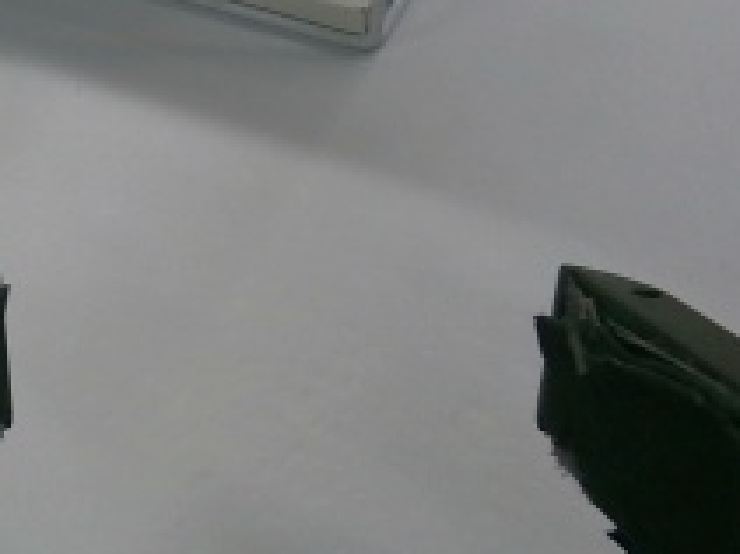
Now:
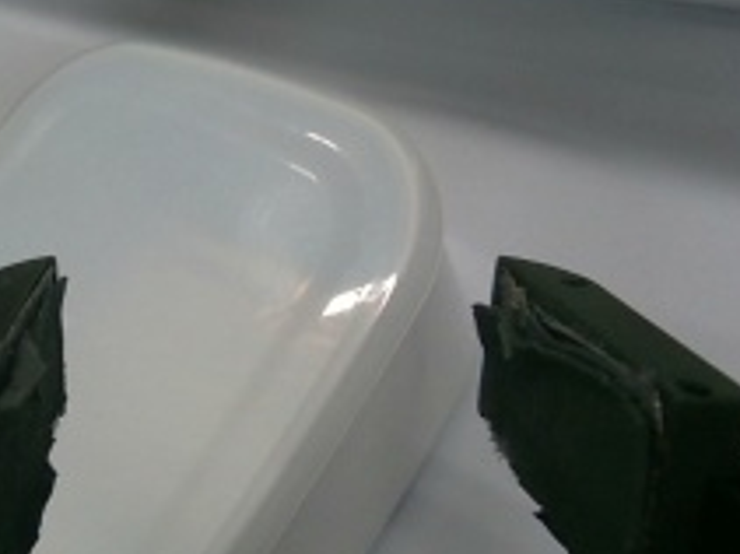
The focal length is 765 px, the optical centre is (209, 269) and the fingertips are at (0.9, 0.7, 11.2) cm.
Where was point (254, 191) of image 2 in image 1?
out of view
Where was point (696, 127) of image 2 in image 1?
[58, 40]
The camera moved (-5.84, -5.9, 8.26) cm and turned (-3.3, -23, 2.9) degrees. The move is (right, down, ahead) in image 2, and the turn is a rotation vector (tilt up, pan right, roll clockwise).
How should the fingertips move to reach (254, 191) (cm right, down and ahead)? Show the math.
In image 1: out of view, so can't triangulate
Depth by eye: about 13.8 cm
Right of the camera = (x - centre x) * depth / focal length = (254 - 209) * 13.8 / 765 = 0.8 cm
Down from the camera = (y - centre y) * depth / focal length = (191 - 269) * 13.8 / 765 = -1.4 cm
From the fingertips = (right, down, depth) - fingertips = (0.8, -1.4, 13.8) - (0.9, 0.7, 11.2) = (-0.1, -2.1, 2.6) cm
Between the fingers? no
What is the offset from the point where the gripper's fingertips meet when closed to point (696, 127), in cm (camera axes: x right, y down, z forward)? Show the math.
In image 1: (58, 40)
Lens distortion: small
Corrected for the turn = (58, 40) rotated by (3.3, 23, -2.9) degrees = (356, -9)
Shift in x = 356 - 696 = -340 px
Pixels from centre = 356 - 209 = 147 px
Depth = (focal length * move right - pixels from centre * move ahead) / shift = (765 * (-5.84) - 147 * 8.26) / (-340) = (-4467.6 - 1214.22) / (-340) = -5681.82 / (-340) = 16.7 cm
Right of the camera = (x - centre x) * depth / focal length = (696 - 209) * 16.7 / 765 = 10.6 cm
Down from the camera = (y - centre y) * depth / focal length = (127 - 269) * 16.7 / 765 = -3.1 cm
From the fingertips = (right, down, depth) - fingertips = (10.6, -3.1, 16.7) - (0.9, 0.7, 11.2) = (9.7, -3.8, 5.5) cm
Between the fingers? no
